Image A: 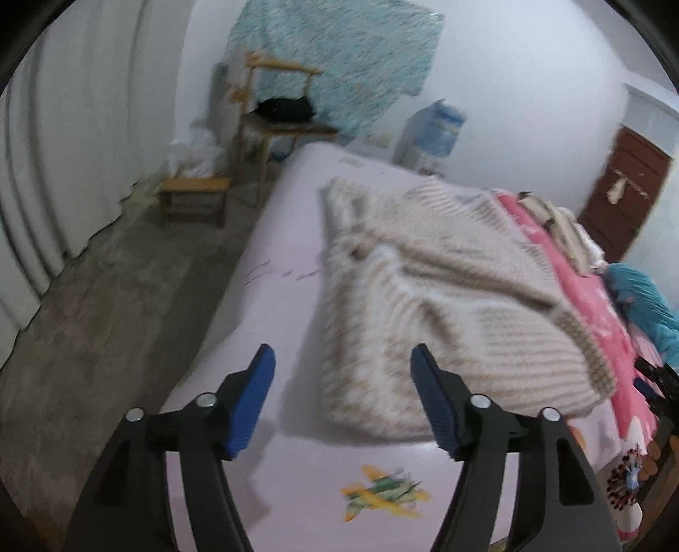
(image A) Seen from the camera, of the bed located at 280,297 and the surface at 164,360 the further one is the surface at 164,360.
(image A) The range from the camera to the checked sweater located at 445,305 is 249 millimeters.
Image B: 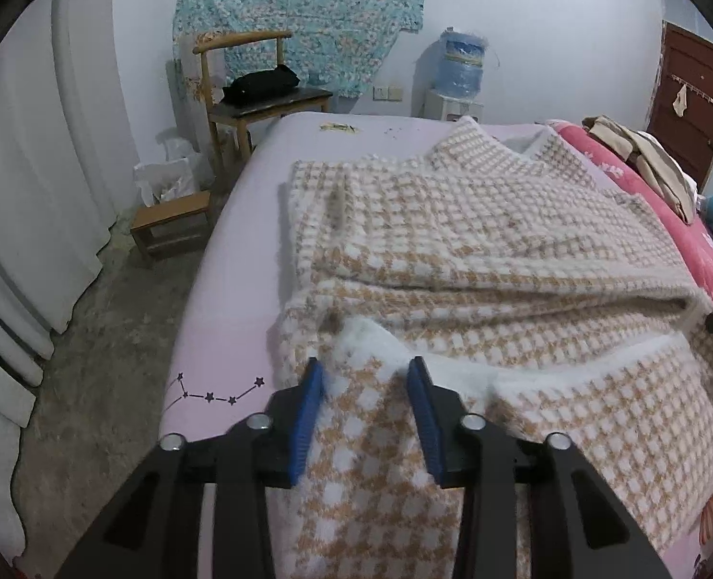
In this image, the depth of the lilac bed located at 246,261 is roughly 197 millimeters.
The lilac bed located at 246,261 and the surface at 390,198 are 110 millimeters apart.
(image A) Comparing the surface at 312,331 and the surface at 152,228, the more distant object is the surface at 152,228.
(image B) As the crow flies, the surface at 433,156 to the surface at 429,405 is 273 millimeters.
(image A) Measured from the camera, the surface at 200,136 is 1186 millimeters away.
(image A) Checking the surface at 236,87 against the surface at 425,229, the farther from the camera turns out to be the surface at 236,87.
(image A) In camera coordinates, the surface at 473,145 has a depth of 1505 millimeters.
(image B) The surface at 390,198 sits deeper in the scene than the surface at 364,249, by 40 millimeters.
